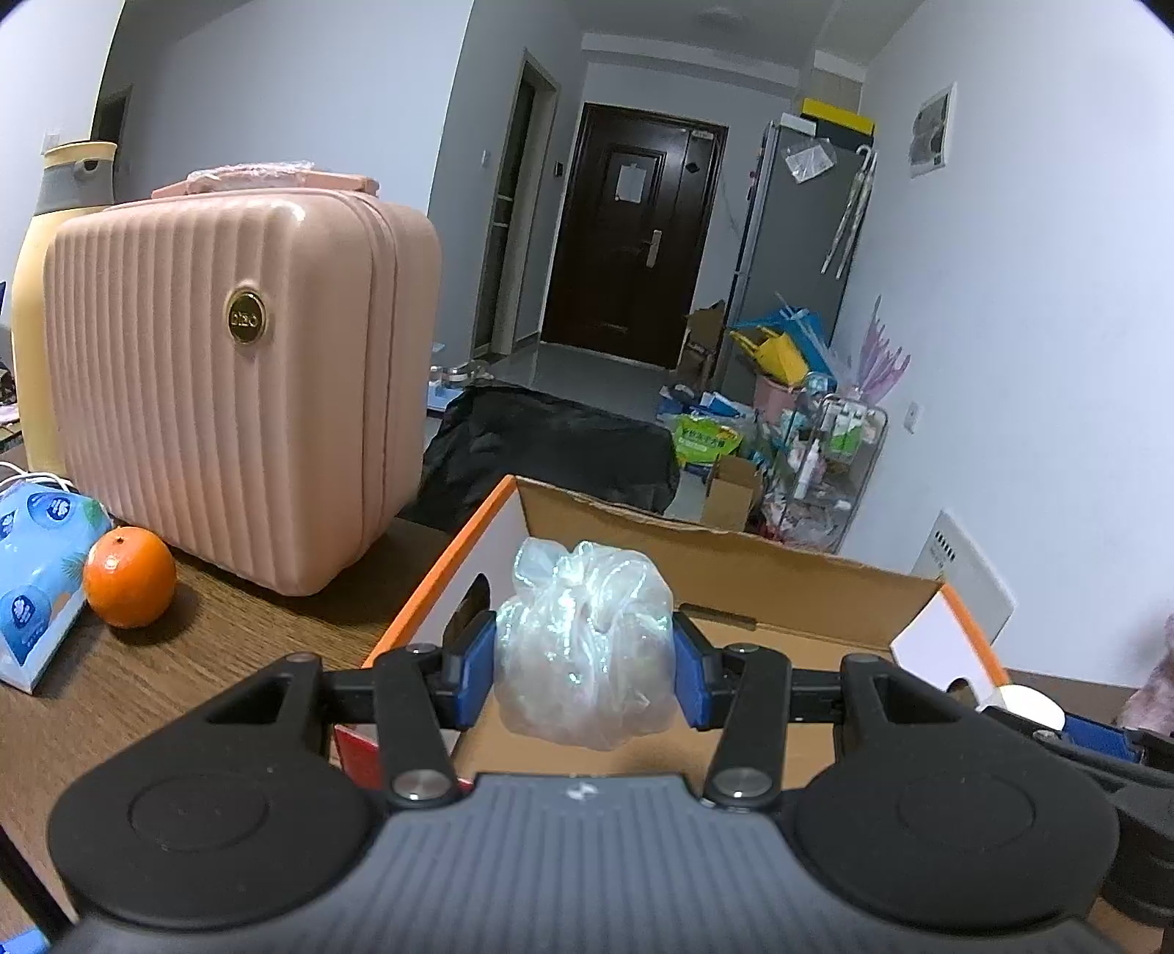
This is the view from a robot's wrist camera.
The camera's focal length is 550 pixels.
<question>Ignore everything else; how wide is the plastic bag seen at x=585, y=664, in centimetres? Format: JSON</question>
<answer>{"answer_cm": 4.3}</answer>
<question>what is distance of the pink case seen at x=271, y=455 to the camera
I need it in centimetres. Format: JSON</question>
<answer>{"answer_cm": 24.5}</answer>
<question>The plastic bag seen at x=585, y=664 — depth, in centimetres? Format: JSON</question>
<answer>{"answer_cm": 12.7}</answer>
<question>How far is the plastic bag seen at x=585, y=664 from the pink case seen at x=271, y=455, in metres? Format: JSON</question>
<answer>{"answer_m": 0.206}</answer>
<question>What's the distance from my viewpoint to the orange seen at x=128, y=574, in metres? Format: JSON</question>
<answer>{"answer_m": 0.225}</answer>
